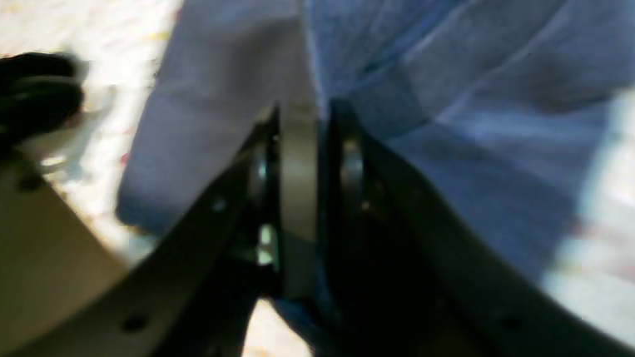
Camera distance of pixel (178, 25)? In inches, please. Looks like 12.8in.
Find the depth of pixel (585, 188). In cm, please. Estimated at 20.1cm.
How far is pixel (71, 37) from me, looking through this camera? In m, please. Close to 0.377m.
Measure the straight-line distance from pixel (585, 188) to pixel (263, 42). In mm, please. roughly 201mm
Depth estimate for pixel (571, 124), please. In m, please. 0.196m.
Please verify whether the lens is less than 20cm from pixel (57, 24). No.
